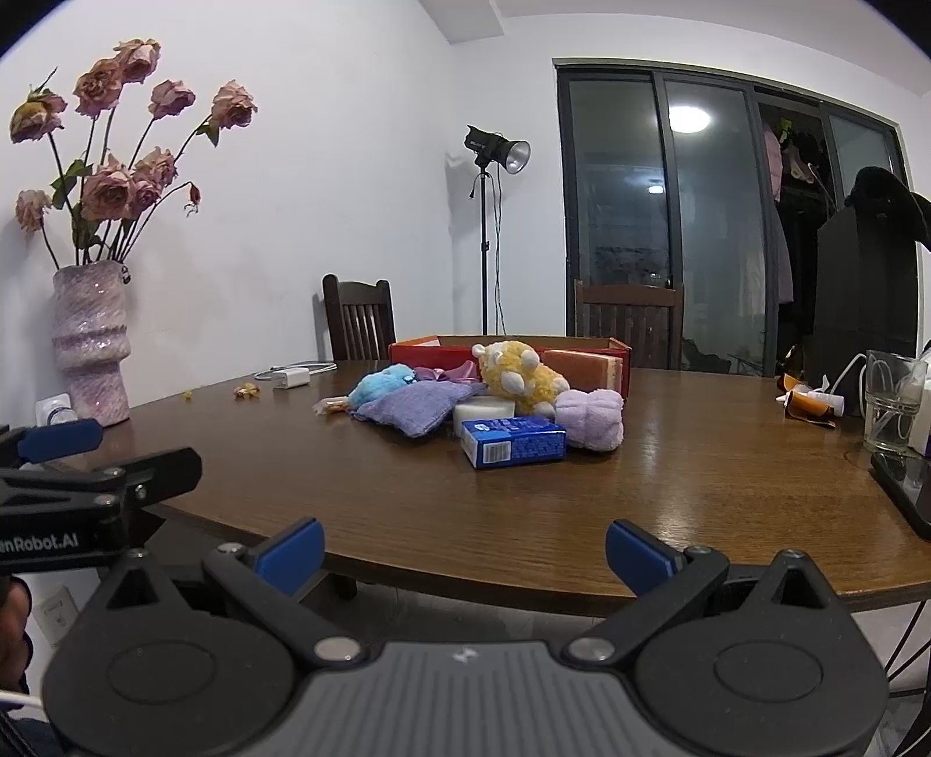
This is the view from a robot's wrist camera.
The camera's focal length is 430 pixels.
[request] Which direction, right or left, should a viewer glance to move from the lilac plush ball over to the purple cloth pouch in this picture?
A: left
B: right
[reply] A
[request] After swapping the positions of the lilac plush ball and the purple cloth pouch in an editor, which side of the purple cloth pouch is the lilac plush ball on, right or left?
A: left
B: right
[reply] A
